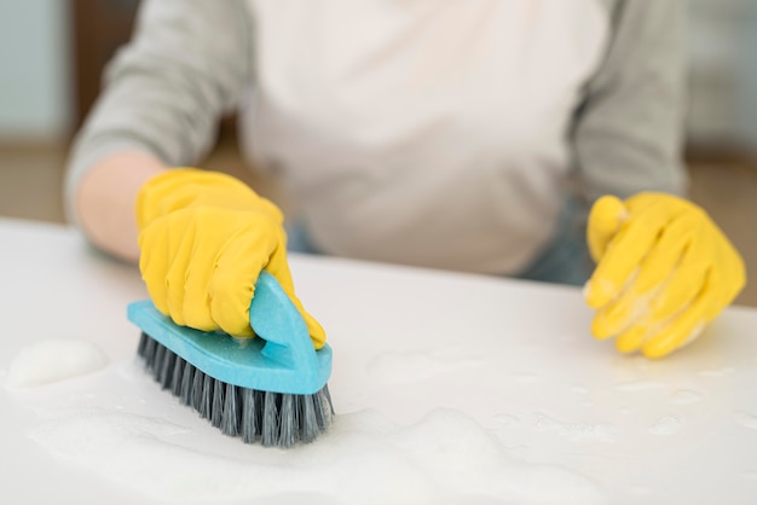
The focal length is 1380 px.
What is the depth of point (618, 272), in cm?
106.8
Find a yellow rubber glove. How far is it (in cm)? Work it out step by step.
Position in the image: (209, 250)
Endpoints: (154, 178), (316, 347)
Size in pixels = sqrt((316 - 154)**2 + (347 - 178)**2) = 234 px
True size ~ 16.3 cm
Depth = focal length * true size / size in pixels = 1380 * 16.3 / 234 = 96.1 cm
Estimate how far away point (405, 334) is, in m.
1.090
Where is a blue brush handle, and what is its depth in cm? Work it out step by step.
Position in the image: (248, 355)
Endpoints: (129, 319), (330, 360)
Size in pixels = sqrt((330 - 129)**2 + (360 - 319)**2) = 205 px
True size ~ 13.1 cm
Depth = focal length * true size / size in pixels = 1380 * 13.1 / 205 = 88.2 cm
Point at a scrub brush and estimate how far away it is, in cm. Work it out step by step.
Position in the image: (243, 370)
Endpoints: (129, 319), (330, 401)
Size in pixels = sqrt((330 - 129)**2 + (401 - 319)**2) = 217 px
True size ~ 13.9 cm
Depth = focal length * true size / size in pixels = 1380 * 13.9 / 217 = 88.4 cm
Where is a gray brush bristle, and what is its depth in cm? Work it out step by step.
Position in the image: (238, 402)
Endpoints: (137, 352), (321, 431)
Size in pixels = sqrt((321 - 137)**2 + (431 - 352)**2) = 200 px
True size ~ 12.9 cm
Depth = focal length * true size / size in pixels = 1380 * 12.9 / 200 = 89.0 cm
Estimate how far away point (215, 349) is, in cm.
90.4
